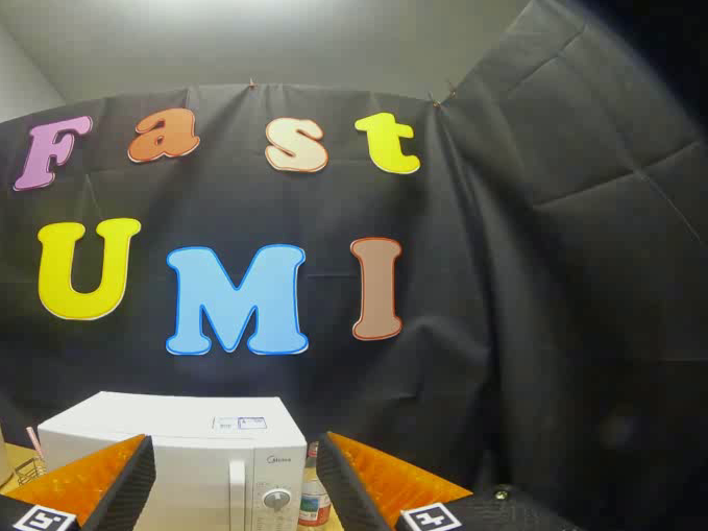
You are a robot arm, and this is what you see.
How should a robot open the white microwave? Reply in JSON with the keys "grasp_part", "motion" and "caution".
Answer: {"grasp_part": "the vertical door handle", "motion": "pull gently outward and follow the swing of the door", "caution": "avoid pulling so hard that the microwave slides"}
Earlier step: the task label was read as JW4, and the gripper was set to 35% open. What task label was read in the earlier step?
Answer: JW4
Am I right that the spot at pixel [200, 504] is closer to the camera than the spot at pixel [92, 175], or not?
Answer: yes
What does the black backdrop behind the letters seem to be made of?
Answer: Creased fabric or similar sheeting
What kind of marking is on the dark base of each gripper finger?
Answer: Each one has a square black-and-white marker with a blocky pattern.
